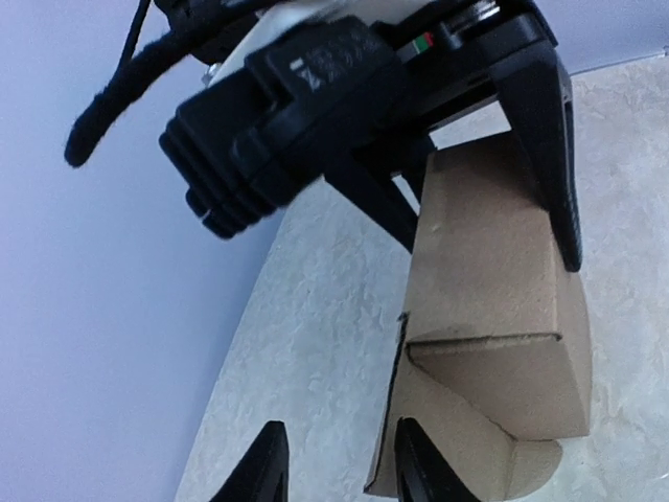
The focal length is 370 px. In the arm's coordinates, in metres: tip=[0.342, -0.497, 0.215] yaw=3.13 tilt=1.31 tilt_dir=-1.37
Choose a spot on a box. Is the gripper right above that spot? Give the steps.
Box: at (493, 370)
Spot straight below the gripper: (485, 471)
Gap right in the picture ≈ 0.039 m
Gap up in the picture ≈ 0.016 m
Picture right, in the arm's axes = (cos(yaw), sin(yaw)) = (cos(3.13), sin(3.13)) = (-1.000, 0.012)
Picture up, in the arm's axes = (-sin(yaw), cos(yaw)) = (-0.012, -1.000)
Move = gap right × picture right + gap up × picture up = 0.039 × (-1.000, 0.012) + 0.016 × (-0.012, -1.000) = (-0.039, -0.016) m
Target = tip + move = (0.342, -0.497) + (-0.039, -0.016) = (0.303, -0.513) m
Length of the move = √((-0.039)² + (-0.016)²) = 0.042 m
Lined up (within 0.02 m)? 0.042 ≥ 0.02, so no
